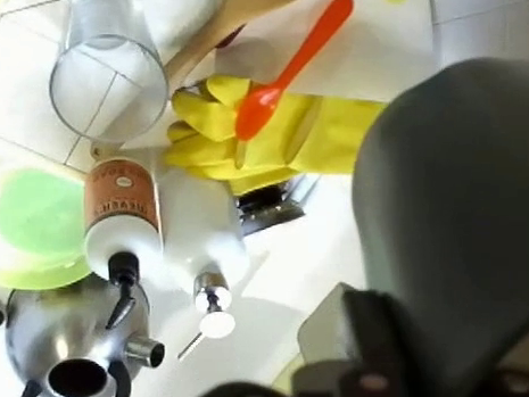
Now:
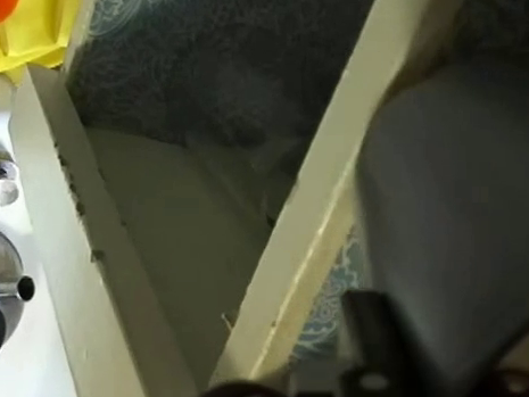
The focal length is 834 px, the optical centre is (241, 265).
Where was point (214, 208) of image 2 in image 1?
out of view
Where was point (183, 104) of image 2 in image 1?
hidden
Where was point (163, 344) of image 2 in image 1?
out of view
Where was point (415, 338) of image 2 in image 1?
on the gripper
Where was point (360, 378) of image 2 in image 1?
on the gripper
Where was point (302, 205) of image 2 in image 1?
out of view
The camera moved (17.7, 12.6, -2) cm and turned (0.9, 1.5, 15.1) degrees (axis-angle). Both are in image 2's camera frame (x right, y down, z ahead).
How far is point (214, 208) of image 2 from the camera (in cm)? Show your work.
Match in image 1: out of view, so can't triangulate
Depth by eye: about 46.2 cm
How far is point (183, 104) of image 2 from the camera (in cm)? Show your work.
Match in image 1: hidden, so can't triangulate
Depth by eye: about 53.0 cm
